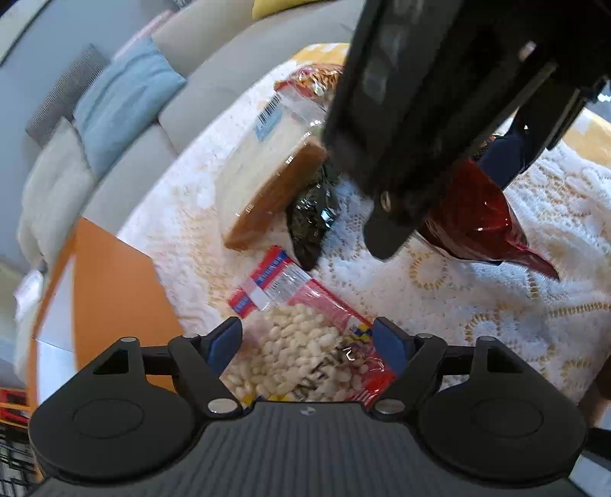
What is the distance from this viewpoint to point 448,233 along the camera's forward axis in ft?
0.362

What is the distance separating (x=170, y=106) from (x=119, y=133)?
20.1 cm

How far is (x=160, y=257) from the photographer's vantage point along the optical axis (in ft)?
1.073

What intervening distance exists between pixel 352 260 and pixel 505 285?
0.103m

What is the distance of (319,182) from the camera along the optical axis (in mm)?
197

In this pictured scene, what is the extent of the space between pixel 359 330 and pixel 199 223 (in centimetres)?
23.0

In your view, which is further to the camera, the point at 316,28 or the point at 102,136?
the point at 102,136

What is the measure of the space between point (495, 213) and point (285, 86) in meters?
0.274

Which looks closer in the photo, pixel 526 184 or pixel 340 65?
pixel 526 184

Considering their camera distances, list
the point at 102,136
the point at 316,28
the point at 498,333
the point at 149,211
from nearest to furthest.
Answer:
1. the point at 498,333
2. the point at 149,211
3. the point at 316,28
4. the point at 102,136

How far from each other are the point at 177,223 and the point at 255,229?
0.168 metres

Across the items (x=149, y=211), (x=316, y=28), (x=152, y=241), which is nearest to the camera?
(x=152, y=241)

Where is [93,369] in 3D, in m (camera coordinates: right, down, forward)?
(-0.065, 0.035, 0.064)

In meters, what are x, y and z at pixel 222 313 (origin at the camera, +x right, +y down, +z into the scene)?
(-0.071, 0.049, 0.232)

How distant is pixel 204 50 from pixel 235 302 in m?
1.078

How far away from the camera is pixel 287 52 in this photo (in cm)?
48.7

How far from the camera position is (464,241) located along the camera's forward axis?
0.108m

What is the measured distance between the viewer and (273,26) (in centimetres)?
59.4

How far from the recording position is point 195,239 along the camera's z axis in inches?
11.85

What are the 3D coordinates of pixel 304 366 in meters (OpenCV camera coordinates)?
(-0.001, 0.063, 0.155)

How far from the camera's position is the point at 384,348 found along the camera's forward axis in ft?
0.388

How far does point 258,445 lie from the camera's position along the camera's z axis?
48 mm

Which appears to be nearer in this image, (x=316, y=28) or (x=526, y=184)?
(x=526, y=184)
